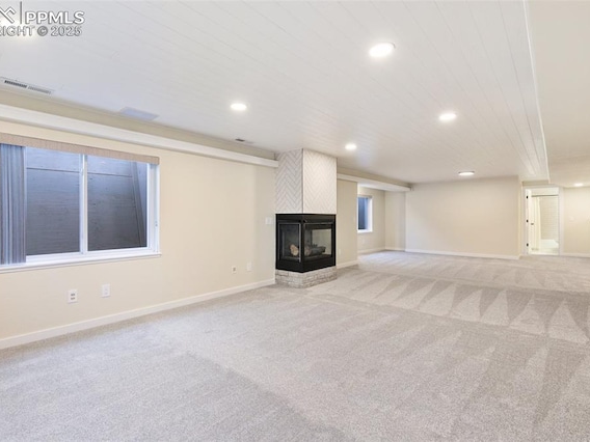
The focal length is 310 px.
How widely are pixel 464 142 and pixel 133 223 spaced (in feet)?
16.6

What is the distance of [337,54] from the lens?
2261mm

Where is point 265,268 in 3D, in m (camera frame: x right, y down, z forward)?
(-0.53, 0.83, 5.38)

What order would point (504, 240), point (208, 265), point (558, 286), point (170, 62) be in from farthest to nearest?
point (504, 240) → point (558, 286) → point (208, 265) → point (170, 62)

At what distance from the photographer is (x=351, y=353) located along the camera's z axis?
2726mm

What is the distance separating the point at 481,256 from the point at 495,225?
99cm

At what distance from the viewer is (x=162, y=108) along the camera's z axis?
3.30m

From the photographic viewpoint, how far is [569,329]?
332 centimetres

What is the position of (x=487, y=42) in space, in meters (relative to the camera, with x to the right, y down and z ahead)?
(1.30, -1.21, 2.11)

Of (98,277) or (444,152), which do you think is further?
(444,152)

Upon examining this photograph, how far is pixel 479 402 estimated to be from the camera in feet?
6.64

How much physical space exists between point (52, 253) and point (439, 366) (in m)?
3.99

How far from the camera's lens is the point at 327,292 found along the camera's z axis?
4935 millimetres

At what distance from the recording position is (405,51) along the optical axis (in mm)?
2224

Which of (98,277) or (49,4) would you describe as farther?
(98,277)

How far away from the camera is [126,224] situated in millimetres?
4040

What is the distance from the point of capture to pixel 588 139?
13.0 ft

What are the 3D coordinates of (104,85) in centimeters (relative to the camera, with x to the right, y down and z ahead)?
(-172, -122, 271)

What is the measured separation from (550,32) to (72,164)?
431cm

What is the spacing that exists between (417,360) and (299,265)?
2822 mm

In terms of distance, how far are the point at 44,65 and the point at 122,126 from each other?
1175 mm

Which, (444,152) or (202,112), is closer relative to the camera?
(202,112)

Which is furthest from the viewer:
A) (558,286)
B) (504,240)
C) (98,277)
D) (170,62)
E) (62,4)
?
(504,240)
